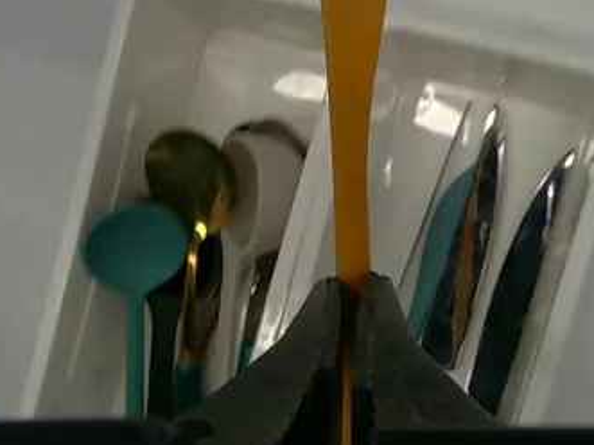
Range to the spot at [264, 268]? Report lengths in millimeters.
About 283 mm.
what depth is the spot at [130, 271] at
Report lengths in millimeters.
It's about 303 mm away.
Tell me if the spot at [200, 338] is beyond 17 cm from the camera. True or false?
true
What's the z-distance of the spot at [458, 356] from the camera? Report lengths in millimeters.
About 290 mm from the camera.
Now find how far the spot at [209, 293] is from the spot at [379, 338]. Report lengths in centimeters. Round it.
It comes to 20 cm.
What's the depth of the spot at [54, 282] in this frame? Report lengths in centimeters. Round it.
Roughly 30 cm.
